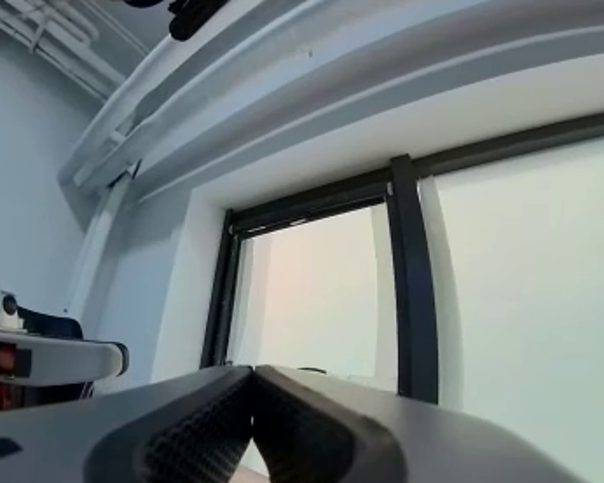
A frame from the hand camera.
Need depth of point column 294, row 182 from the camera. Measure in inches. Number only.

46.3

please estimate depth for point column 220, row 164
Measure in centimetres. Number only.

118.5

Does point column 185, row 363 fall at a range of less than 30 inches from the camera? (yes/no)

No

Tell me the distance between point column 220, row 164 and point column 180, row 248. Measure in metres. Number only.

0.441

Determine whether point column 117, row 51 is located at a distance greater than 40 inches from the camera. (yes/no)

Yes

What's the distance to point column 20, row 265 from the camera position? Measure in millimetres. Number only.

1077

